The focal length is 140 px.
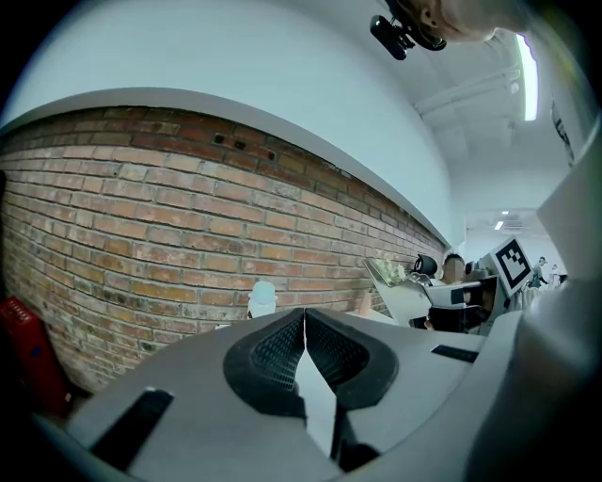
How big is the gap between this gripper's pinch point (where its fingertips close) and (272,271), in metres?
0.404

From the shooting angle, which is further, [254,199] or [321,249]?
[321,249]

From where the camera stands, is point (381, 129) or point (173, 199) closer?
point (173, 199)

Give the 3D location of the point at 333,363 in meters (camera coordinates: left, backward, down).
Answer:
(-0.018, -0.066, 0.071)

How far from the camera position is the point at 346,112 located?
0.446 m

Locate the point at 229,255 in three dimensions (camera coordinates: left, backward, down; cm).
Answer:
(23.1, -42.5, 4.9)

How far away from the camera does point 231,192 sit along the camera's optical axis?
420mm

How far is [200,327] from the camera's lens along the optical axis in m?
0.375

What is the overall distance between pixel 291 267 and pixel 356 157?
1.611ft

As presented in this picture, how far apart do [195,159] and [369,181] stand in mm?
722

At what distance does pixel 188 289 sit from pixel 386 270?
0.801 metres

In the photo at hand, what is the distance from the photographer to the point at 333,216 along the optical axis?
616 millimetres

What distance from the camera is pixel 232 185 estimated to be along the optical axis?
42.0 centimetres

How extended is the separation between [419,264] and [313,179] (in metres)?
1.088

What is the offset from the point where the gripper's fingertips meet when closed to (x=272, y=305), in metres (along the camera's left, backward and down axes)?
(0.096, -0.283, 0.139)

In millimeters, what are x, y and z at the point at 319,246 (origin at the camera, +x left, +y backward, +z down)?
(-71, -585, 24)

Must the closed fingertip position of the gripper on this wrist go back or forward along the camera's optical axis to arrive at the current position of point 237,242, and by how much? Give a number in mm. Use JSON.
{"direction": "forward", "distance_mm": 325}

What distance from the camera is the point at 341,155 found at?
1.587ft

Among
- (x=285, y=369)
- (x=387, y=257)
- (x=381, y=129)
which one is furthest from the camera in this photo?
(x=387, y=257)

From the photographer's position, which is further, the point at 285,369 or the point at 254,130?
the point at 254,130

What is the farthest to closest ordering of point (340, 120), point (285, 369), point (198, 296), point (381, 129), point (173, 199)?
point (381, 129), point (340, 120), point (198, 296), point (173, 199), point (285, 369)

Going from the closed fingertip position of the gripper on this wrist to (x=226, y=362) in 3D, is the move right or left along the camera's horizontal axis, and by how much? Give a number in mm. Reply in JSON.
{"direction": "left", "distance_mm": 38}

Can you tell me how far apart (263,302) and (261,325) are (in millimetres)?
341

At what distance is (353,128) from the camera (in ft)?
1.527

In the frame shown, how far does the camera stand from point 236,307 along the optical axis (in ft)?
1.425

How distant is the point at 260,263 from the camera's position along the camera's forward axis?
1.549 ft

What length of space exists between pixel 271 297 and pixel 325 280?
288 millimetres
